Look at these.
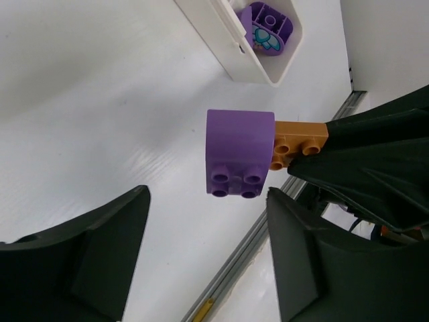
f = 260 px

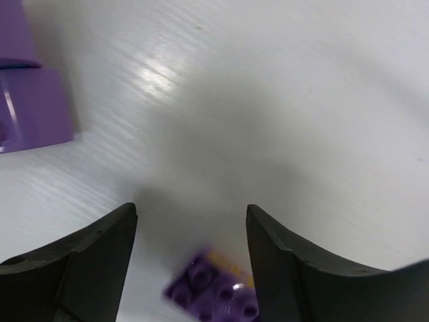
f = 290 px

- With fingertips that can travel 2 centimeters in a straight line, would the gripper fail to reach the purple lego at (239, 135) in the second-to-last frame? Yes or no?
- Yes.
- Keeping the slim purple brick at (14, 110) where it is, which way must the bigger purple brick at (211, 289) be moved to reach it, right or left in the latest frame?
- Left.
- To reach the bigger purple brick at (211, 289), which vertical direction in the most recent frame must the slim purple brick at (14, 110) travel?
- Down.
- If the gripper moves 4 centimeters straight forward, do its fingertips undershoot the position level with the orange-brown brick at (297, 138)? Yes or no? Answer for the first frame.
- No.
